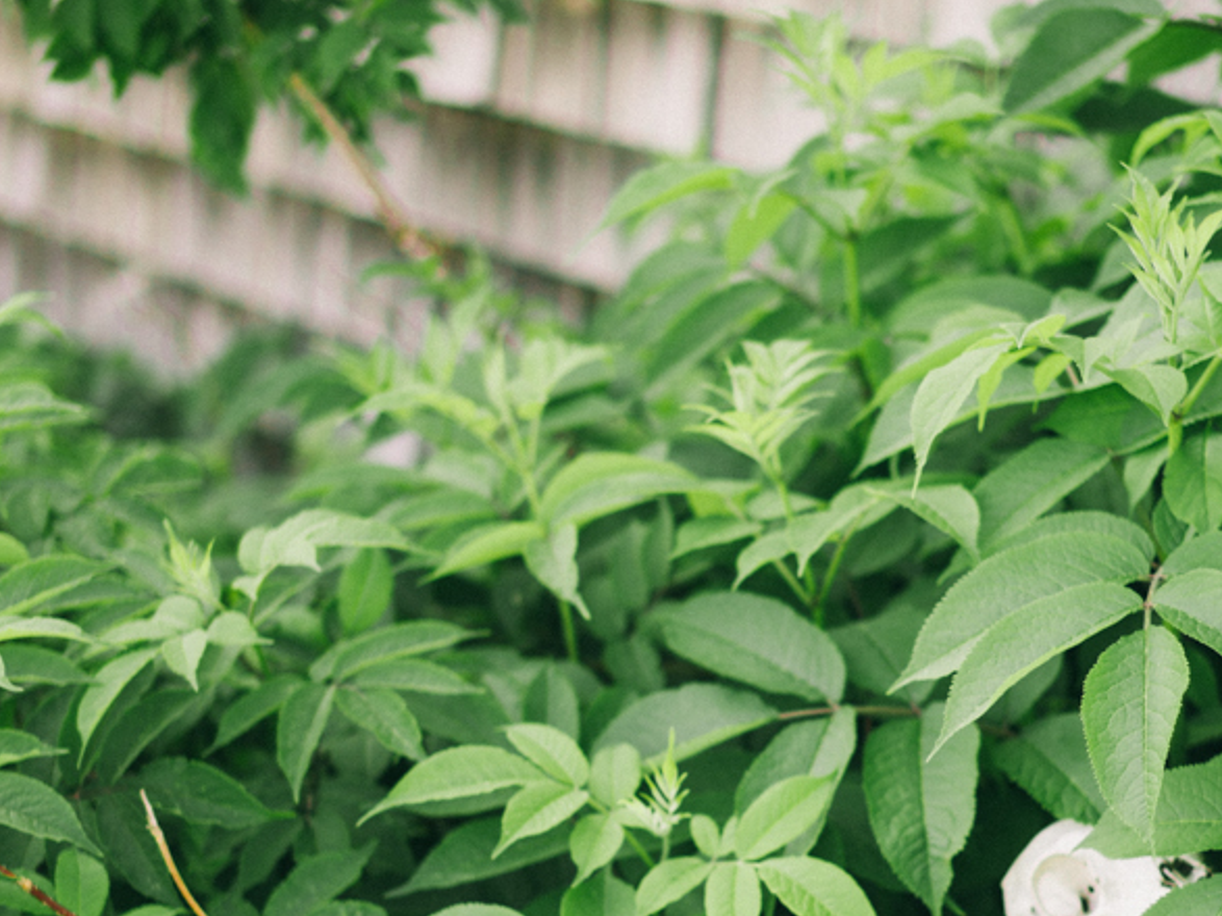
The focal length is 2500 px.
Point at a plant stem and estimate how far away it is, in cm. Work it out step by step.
Position in the image: (369, 175)
Edges: (290, 73), (429, 261)
Size in the image = √((429 - 290)² + (261 - 73)²) = 234 px
Real size ≈ 17.4 cm
Distance = focal length × real size / size in the image = 2500 × 17.4 / 234 = 185.9 cm
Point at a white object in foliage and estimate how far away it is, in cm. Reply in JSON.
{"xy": [1089, 898], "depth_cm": 102.4}
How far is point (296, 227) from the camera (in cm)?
257.3
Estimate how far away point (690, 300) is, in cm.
135.9
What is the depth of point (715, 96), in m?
1.936
